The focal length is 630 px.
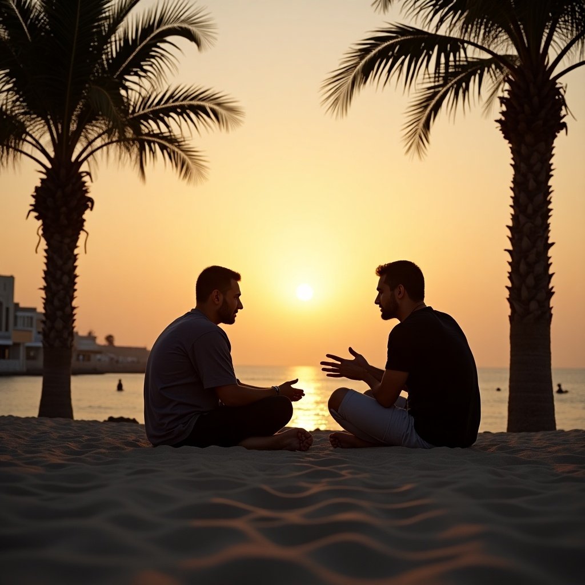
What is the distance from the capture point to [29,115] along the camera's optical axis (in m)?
11.9

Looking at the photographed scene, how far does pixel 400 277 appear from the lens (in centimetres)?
492

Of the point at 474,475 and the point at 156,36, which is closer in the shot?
the point at 474,475

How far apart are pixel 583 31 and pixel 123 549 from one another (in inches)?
378

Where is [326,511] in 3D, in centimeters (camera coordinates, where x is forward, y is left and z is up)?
(264, -14, -91)

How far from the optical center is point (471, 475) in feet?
11.1

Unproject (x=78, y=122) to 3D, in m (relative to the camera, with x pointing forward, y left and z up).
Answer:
(11.87, 4.02, 3.19)

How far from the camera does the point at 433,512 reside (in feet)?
8.41

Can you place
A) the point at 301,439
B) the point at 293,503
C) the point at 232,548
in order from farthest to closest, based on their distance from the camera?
the point at 301,439, the point at 293,503, the point at 232,548

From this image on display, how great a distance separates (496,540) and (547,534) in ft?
0.75

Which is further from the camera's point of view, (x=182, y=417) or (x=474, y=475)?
(x=182, y=417)

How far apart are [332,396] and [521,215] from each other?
5.57 metres

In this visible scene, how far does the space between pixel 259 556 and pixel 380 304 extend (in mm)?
3118

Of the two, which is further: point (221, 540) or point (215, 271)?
point (215, 271)

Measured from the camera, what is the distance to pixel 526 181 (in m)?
9.35

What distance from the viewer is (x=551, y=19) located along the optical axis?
9.16 m

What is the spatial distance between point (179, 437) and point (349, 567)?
3098mm

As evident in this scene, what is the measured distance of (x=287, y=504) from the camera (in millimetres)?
2779

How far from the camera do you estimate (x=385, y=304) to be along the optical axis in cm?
493

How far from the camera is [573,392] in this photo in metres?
72.5

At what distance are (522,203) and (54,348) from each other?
8.49 meters

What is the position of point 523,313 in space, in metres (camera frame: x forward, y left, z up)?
(9.11, -3.33, -0.30)

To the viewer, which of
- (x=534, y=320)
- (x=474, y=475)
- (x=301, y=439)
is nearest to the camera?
(x=474, y=475)
